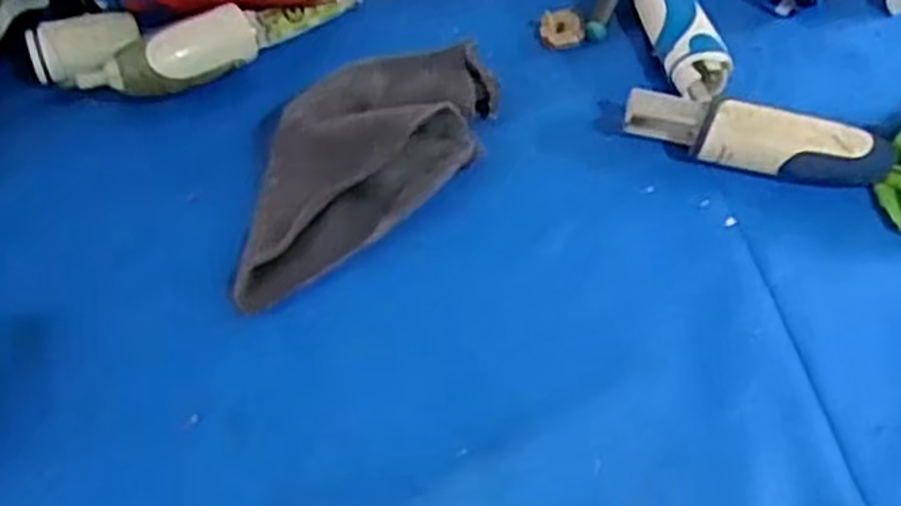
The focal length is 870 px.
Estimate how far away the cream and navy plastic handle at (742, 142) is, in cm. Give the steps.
Edges: (624, 111), (891, 166)
Actual span ≈ 14.0 cm
Span in pixels = √((891 - 624)² + (166 - 111)²) = 273 px
Depth = focal length · actual span / span in pixels = 870 · 14.0 / 273 = 44.6 cm
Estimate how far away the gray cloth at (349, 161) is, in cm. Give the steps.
Edges: (237, 264), (498, 96)
Actual span ≈ 15.3 cm
Span in pixels = √((498 - 237)² + (264 - 96)²) = 310 px
Depth = focal length · actual span / span in pixels = 870 · 15.3 / 310 = 42.9 cm
